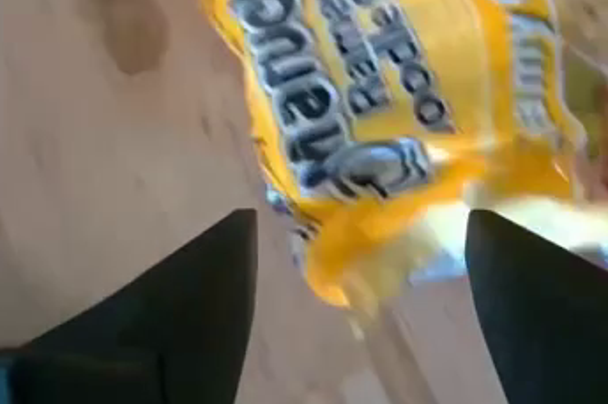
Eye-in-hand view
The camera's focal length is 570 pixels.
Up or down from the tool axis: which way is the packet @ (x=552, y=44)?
Up.

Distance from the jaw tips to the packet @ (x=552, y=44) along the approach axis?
0.8 in.

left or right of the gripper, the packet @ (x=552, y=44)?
Right.

